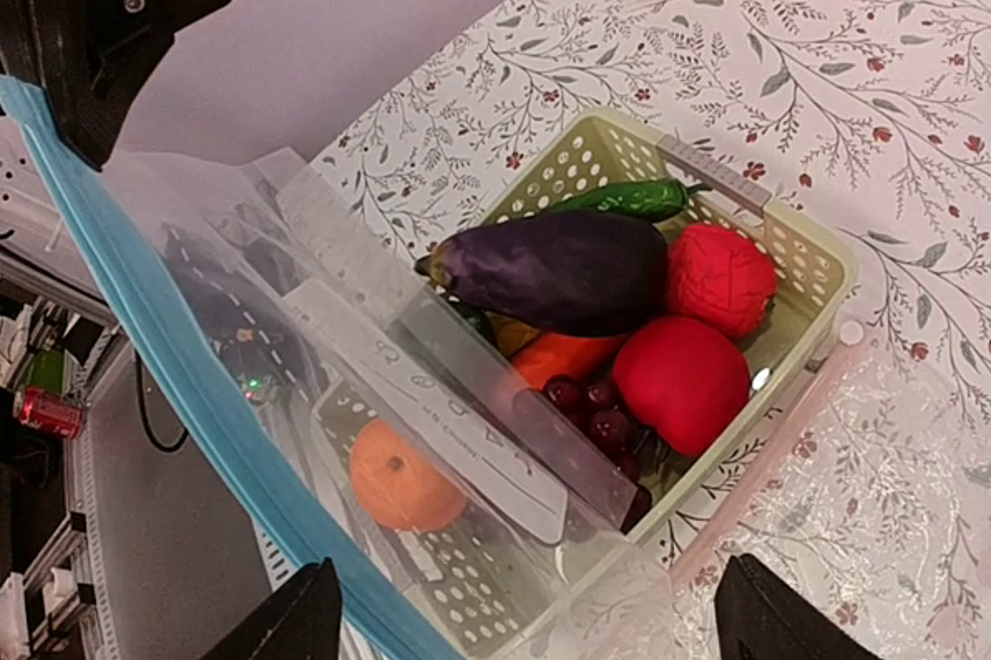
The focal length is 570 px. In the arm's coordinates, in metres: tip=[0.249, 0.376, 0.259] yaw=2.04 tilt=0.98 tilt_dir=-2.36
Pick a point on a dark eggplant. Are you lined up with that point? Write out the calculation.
Dark eggplant: at (571, 272)
Going straight down, the gripper lands at: (712, 563)
Gap right in the image: about -0.041 m
Gap up in the image: about 0.153 m
Image right, in the arm's axes = (cos(yaw), sin(yaw)) = (cos(2.04), sin(2.04)) = (-0.452, 0.892)
Image up, in the arm's axes = (-sin(yaw), cos(yaw)) = (-0.892, -0.452)
Move = gap right * image right + gap up * image up = -0.041 * (-0.452, 0.892) + 0.153 * (-0.892, -0.452) = (-0.118, -0.106) m
Goal = tip + move = (0.249, 0.376) + (-0.118, -0.106) = (0.131, 0.270) m
Length of the move = sqrt((-0.118)^2 + (-0.106)^2) = 0.159 m
Lined up (within 0.02 m)? 0.159 >= 0.02, so no
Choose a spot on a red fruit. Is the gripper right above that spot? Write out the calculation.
Red fruit: at (681, 378)
Going straight down, the gripper lands at: (712, 563)
Gap right in the image: about 0.005 m, after correcting for the viewing angle (in raw pixels, the point is left of the landing spot)
Gap up in the image: about 0.093 m
Image right, in the arm's axes = (cos(yaw), sin(yaw)) = (cos(2.04), sin(2.04)) = (-0.452, 0.892)
Image up, in the arm's axes = (-sin(yaw), cos(yaw)) = (-0.892, -0.452)
Move = gap right * image right + gap up * image up = 0.005 * (-0.452, 0.892) + 0.093 * (-0.892, -0.452) = (-0.085, -0.038) m
Goal = tip + move = (0.249, 0.376) + (-0.085, -0.038) = (0.164, 0.338) m
Length of the move = sqrt((-0.085)^2 + (-0.038)^2) = 0.093 m
Lined up (within 0.02 m)? 0.093 >= 0.02, so no
